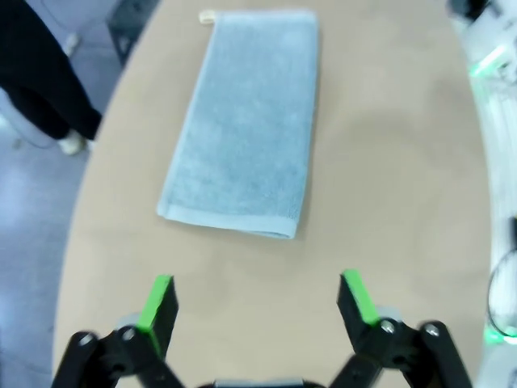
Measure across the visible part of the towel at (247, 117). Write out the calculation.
Physical size ≈ 16.7 cm
Edges: (189, 108), (311, 127)
Apparent size = √((311 − 189)² + (127 − 108)²) = 123 px
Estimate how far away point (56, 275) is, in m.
1.17
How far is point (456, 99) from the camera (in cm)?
39.6
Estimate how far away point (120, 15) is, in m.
1.05
